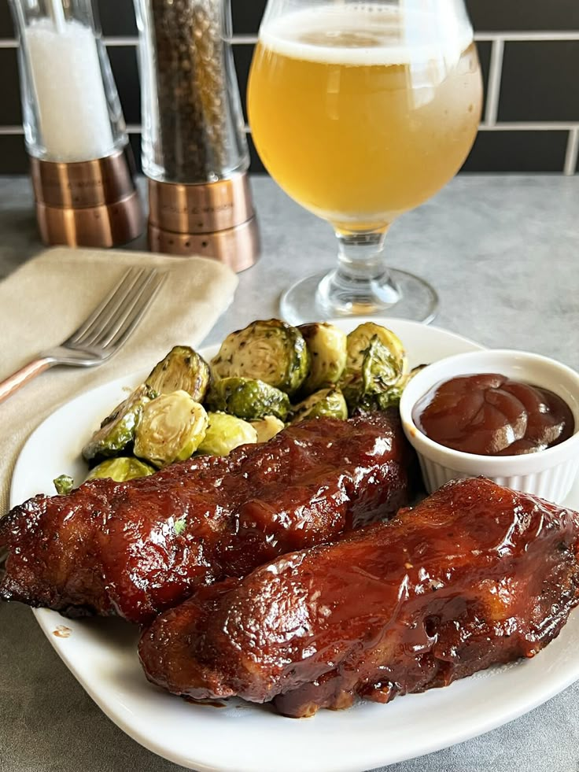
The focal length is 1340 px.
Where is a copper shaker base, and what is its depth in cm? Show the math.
Pixel: (204, 220)
Edge pixels: (149, 208), (258, 232)
Size in pixels = √((258 − 149)² + (232 − 208)²) = 112 px
True size ≈ 5.3 cm
Distance from the camera = focal length × true size / size in pixels = 1340 × 5.3 / 112 = 63.4 cm
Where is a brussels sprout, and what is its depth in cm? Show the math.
Pixel: (265, 355)
Edge pixels: (219, 352), (309, 358)
Size in pixels = √((309 − 219)² + (358 − 352)²) = 90 px
True size ≈ 3.5 cm
Distance from the camera = focal length × true size / size in pixels = 1340 × 3.5 / 90 = 52.1 cm
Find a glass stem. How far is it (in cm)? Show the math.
Pixel: (359, 276)
Edge pixels: (352, 313), (369, 231)
Size in pixels = √((369 − 352)² + (313 − 231)²) = 84 px
True size ≈ 3.9 cm
Distance from the camera = focal length × true size / size in pixels = 1340 × 3.9 / 84 = 62.2 cm
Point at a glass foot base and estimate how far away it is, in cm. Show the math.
Pixel: (378, 304)
Edge pixels: (280, 301), (437, 298)
Size in pixels = √((437 − 280)² + (301 − 298)²) = 157 px
True size ≈ 7.4 cm
Distance from the camera = focal length × true size / size in pixels = 1340 × 7.4 / 157 = 63.2 cm
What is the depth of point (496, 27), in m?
0.702
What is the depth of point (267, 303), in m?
0.632
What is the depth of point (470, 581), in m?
0.413
